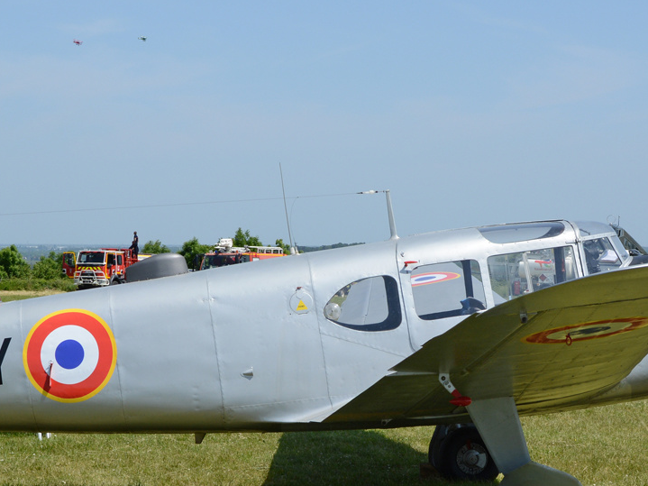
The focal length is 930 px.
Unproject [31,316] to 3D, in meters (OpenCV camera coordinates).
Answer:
(-2.26, 0.57, 7.07)

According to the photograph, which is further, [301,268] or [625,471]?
[625,471]

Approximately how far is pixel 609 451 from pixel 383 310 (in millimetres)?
3966

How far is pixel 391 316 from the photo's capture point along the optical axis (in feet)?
22.5

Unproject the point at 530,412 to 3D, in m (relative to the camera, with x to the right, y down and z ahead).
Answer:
(1.63, 1.35, 7.32)

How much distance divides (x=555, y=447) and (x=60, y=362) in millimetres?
5451

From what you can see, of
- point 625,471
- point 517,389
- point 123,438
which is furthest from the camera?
point 123,438

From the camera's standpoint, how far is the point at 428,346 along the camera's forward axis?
565 centimetres

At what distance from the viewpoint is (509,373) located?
6056 millimetres

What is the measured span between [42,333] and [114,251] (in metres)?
35.2

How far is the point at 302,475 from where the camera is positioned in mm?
8651

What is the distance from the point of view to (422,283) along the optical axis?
271 inches

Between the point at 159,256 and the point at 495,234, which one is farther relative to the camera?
the point at 159,256

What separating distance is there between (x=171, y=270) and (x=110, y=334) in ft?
5.75

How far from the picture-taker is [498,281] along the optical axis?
6837 mm

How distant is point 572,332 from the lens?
17.6ft

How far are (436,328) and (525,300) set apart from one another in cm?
190

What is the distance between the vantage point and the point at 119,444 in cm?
1014

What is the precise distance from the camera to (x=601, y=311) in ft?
16.5

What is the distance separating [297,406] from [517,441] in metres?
1.62

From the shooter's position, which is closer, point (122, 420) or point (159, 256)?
point (122, 420)

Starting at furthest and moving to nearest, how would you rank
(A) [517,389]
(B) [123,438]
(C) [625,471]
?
(B) [123,438]
(C) [625,471]
(A) [517,389]

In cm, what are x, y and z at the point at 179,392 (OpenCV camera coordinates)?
(-109, 113, 691)
